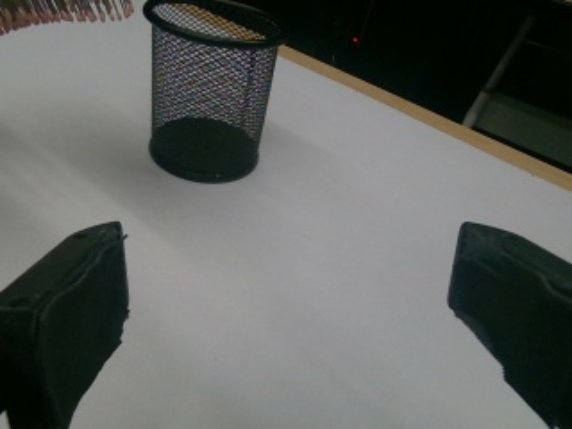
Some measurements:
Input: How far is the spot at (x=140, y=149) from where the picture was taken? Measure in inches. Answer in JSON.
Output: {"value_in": 11.0}
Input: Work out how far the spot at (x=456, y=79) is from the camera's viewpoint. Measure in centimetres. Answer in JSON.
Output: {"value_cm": 158.4}
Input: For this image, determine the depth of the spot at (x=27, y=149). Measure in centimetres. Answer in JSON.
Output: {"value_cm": 25.2}
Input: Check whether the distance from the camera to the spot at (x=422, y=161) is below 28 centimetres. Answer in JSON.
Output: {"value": false}
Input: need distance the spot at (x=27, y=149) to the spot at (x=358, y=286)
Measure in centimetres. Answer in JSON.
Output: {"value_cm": 23.6}
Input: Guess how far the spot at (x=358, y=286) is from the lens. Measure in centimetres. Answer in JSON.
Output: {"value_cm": 22.7}
